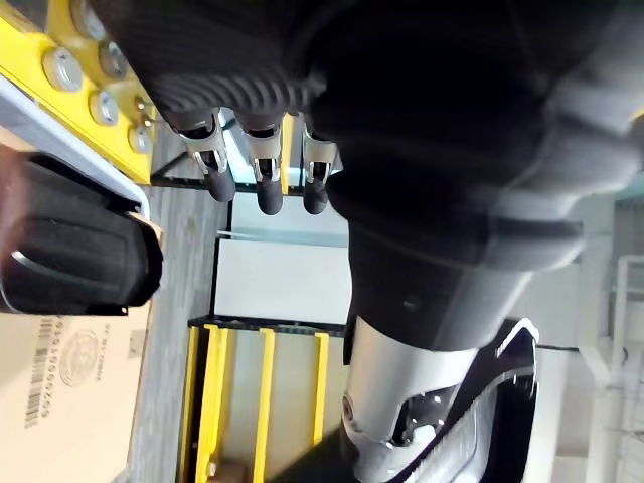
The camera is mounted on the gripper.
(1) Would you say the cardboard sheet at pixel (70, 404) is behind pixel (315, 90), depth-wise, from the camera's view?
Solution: Yes
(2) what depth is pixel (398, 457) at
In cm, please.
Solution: 11.9 cm
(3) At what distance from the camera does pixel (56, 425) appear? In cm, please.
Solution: 30.8 cm
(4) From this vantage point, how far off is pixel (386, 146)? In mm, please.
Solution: 63 mm
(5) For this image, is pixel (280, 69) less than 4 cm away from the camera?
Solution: No
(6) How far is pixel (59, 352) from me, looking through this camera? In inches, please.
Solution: 12.0 in
